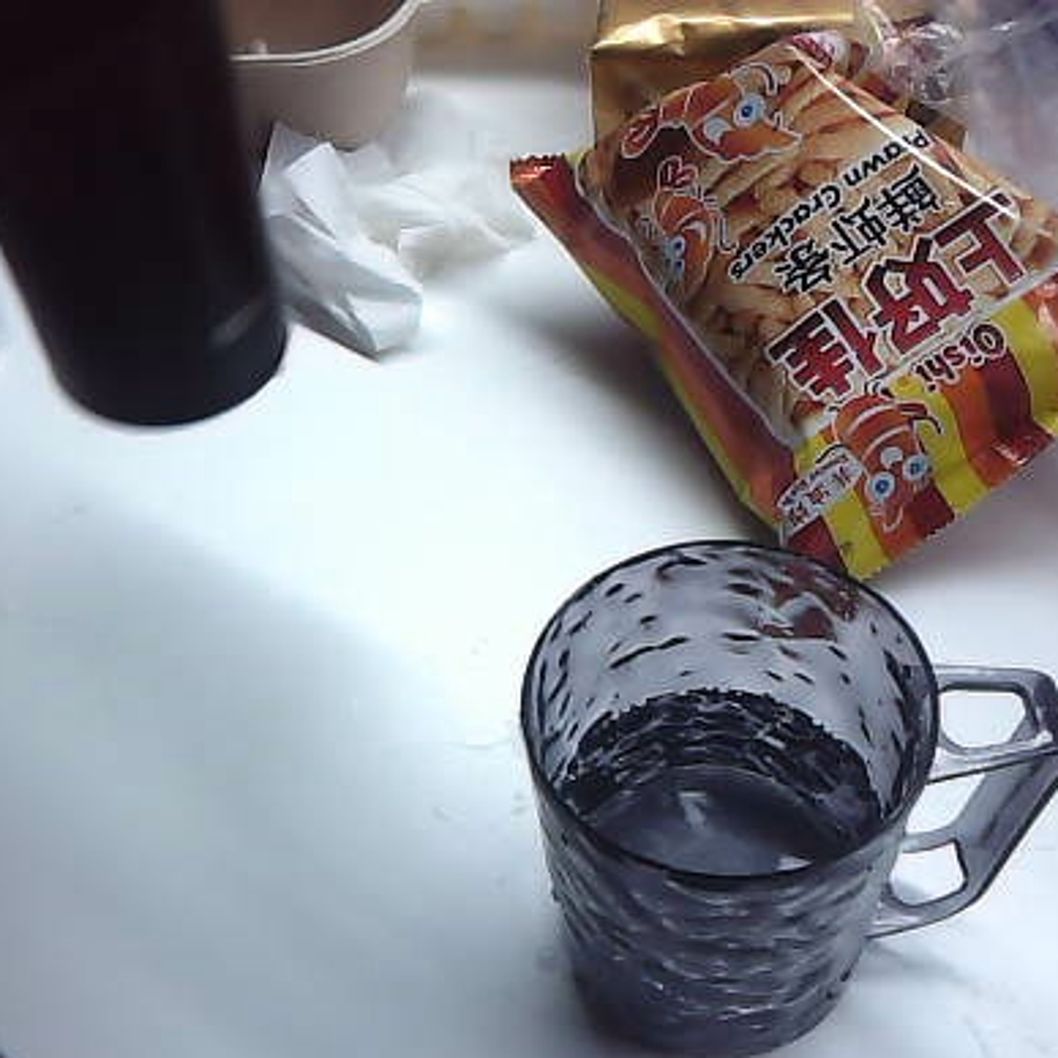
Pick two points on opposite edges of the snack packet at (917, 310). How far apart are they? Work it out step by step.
True size ≈ 14.1 cm
Edges: (739, 64), (1026, 459)
Size in the image = √((1026 - 739)² + (459 - 64)²) = 488 px
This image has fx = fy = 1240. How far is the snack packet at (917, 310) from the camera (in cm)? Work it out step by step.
Depth = focal length × true size / size in the image = 1240 × 14.1 / 488 = 35.8 cm
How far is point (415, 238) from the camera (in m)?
0.46
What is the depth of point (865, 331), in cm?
34.1
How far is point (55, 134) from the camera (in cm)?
24.0
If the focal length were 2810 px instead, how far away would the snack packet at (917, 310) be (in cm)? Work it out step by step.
Depth = focal length × true size / size in the image = 2810 × 14.1 / 488 = 81.2 cm
